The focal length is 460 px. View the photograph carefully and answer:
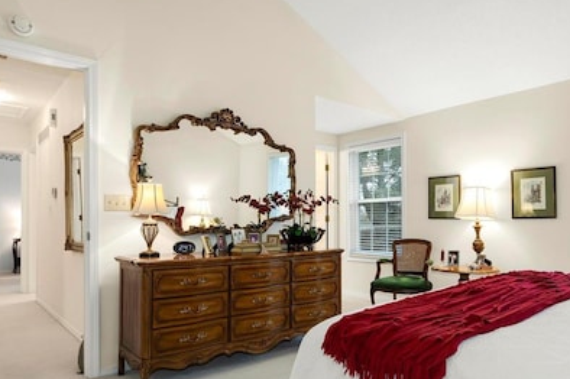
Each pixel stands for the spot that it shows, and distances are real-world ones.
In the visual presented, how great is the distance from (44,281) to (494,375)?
5.71 metres

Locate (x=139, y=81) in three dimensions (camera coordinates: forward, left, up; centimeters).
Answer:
(351, 105, 78)

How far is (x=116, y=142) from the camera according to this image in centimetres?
339

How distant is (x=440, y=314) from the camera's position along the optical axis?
1634mm

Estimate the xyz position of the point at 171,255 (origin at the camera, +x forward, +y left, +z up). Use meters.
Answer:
(3.40, 0.82, -0.49)

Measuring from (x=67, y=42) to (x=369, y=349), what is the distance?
2900 mm

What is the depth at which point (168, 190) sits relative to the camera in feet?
11.8

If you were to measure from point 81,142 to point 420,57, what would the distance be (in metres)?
3.25

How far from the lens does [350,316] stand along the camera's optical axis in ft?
5.55

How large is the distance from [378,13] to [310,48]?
76 centimetres

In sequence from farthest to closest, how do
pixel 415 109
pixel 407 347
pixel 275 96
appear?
pixel 415 109, pixel 275 96, pixel 407 347

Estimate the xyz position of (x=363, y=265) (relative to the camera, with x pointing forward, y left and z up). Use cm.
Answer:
(596, -106, -102)

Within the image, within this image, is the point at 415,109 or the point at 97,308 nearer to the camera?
the point at 97,308

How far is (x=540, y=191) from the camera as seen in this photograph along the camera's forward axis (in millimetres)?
4057

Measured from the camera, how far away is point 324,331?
5.36 feet

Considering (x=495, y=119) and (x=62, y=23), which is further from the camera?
(x=495, y=119)

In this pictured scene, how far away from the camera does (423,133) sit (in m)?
5.20

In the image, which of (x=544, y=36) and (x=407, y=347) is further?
(x=544, y=36)

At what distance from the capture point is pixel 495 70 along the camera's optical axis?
4148 millimetres

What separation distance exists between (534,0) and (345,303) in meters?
3.72

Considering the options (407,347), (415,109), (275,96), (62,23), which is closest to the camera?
(407,347)

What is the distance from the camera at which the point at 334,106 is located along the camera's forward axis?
4.86 meters

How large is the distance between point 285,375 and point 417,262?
2.31 m
